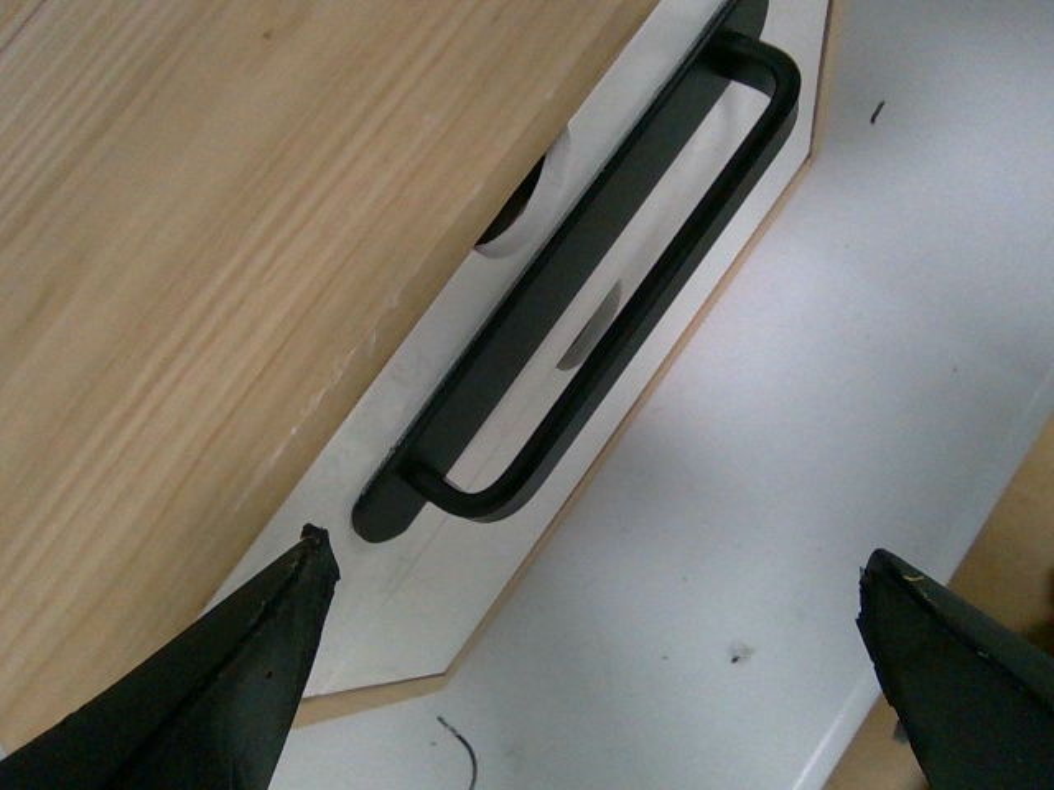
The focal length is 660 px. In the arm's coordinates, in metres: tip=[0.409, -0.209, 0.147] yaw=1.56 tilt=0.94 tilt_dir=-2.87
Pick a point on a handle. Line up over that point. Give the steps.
Handle: pixel (412, 481)
Spot straight below the gripper: (711, 618)
Error right in the image ≈ -0.064 m
Error up in the image ≈ 0.028 m
Image right, in the arm's axes = (cos(yaw), sin(yaw)) = (cos(1.56), sin(1.56)) = (0.011, 1.000)
Image up, in the arm's axes = (-sin(yaw), cos(yaw)) = (-1.000, 0.011)
Move = error right × image right + error up × image up = -0.064 × (0.011, 1.000) + 0.028 × (-1.000, 0.011) = (-0.029, -0.064) m
New position = tip + move = (0.409, -0.209) + (-0.029, -0.064) = (0.380, -0.273) m
Length of the move = √((-0.029)² + (-0.064)²) = 0.070 m
Already lined up (within 0.02 m)? 0.070 ≥ 0.02, so no
